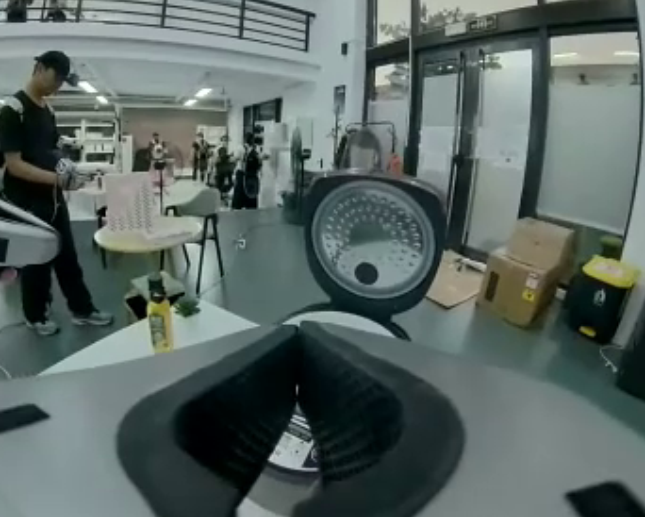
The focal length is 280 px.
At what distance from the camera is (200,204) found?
227.5 centimetres

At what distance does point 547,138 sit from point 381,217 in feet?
9.24

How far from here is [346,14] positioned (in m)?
3.38

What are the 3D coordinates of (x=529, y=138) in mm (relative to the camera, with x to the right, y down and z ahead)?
(2055, -1047, 2301)

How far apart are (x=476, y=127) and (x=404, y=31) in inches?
70.35

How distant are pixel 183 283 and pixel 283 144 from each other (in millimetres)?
3500

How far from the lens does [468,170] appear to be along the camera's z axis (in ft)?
9.57

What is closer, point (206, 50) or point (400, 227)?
point (400, 227)

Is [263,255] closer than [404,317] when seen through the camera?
No

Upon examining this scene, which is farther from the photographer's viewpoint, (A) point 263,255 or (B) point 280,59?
(B) point 280,59

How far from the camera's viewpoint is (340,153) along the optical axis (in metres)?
3.64

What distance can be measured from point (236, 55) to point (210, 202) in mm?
2855

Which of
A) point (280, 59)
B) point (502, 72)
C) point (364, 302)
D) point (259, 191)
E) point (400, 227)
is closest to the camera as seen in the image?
point (400, 227)

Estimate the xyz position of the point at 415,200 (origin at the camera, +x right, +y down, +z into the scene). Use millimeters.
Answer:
(154, -89, 451)

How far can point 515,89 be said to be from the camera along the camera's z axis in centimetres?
224.7

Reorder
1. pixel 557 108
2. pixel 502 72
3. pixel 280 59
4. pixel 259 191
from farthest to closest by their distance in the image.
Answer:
pixel 259 191 → pixel 280 59 → pixel 502 72 → pixel 557 108

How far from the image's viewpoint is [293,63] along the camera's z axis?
4.01 metres

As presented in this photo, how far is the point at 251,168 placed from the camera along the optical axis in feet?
16.41

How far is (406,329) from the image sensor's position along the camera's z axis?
81.77 inches

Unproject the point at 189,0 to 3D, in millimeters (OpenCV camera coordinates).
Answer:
(-1985, -3713, 2817)

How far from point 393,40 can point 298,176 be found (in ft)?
8.33

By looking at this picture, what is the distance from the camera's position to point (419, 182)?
0.44m

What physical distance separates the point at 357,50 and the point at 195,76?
2.94m
